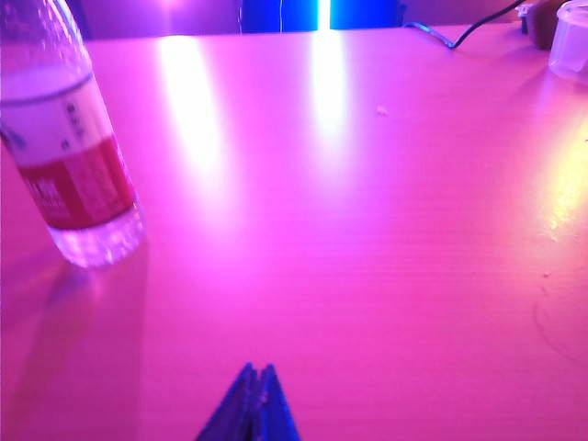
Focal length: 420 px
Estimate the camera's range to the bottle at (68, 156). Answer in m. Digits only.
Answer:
0.252
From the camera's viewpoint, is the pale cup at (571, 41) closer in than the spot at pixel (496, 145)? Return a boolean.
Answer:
false
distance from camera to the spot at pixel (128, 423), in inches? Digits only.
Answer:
8.5
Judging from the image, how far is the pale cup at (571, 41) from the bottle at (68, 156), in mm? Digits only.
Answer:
623
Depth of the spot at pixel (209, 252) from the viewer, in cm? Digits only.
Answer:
31.9
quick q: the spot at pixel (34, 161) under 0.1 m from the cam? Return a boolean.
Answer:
false
